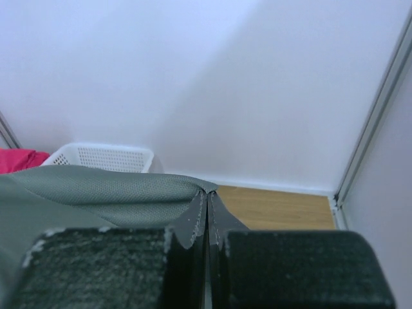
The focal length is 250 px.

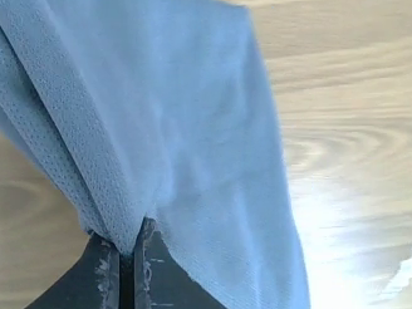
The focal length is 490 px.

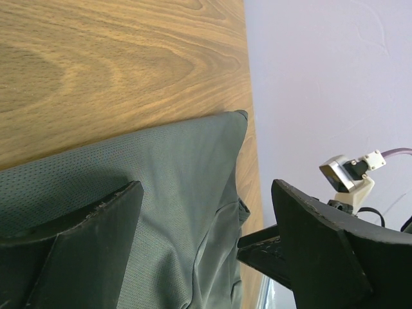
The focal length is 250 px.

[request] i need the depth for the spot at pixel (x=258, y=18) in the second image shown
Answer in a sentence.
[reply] The camera is separated from the spot at pixel (x=258, y=18) in the second image shown by 293 millimeters.
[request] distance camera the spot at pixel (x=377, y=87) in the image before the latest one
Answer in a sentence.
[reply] Looking through the camera, the spot at pixel (x=377, y=87) in the image before the latest one is about 303 millimeters away.
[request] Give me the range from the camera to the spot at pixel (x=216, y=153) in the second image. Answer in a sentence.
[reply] The picture puts the spot at pixel (x=216, y=153) in the second image at a depth of 267 millimeters.
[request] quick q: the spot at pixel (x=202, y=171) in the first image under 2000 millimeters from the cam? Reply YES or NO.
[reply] YES
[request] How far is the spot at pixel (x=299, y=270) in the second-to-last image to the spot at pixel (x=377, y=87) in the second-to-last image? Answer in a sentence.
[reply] The actual distance between the spot at pixel (x=299, y=270) in the second-to-last image and the spot at pixel (x=377, y=87) in the second-to-last image is close to 116 millimeters.
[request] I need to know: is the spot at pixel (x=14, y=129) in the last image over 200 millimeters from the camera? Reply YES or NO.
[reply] NO
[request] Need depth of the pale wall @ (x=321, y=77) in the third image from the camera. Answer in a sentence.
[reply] The range from the camera to the pale wall @ (x=321, y=77) in the third image is 527 millimeters.
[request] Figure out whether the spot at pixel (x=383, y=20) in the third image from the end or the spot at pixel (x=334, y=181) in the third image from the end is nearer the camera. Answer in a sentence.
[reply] In the depth comparison of the spot at pixel (x=334, y=181) in the third image from the end and the spot at pixel (x=383, y=20) in the third image from the end, the closer one is the spot at pixel (x=383, y=20) in the third image from the end.
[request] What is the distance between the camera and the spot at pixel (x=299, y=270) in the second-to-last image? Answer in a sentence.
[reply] The camera is separated from the spot at pixel (x=299, y=270) in the second-to-last image by 282 millimeters.
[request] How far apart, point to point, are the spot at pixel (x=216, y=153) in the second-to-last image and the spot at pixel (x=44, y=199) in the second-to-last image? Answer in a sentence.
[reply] The direct distance between the spot at pixel (x=216, y=153) in the second-to-last image and the spot at pixel (x=44, y=199) in the second-to-last image works out to 98 millimeters.
